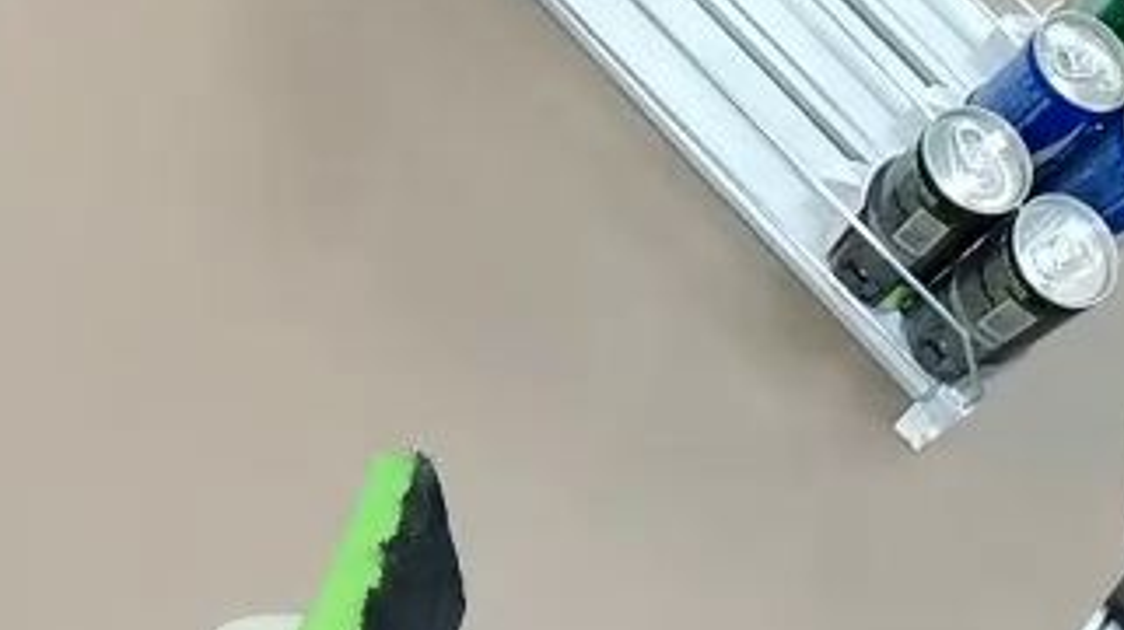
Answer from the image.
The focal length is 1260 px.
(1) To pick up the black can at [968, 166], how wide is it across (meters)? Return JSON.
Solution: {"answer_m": 0.050}
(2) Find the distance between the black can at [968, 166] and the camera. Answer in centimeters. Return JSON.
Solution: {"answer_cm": 53.1}
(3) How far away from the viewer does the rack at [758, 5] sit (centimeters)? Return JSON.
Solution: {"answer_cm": 69.2}
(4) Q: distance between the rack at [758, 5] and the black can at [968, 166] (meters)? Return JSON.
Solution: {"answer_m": 0.202}
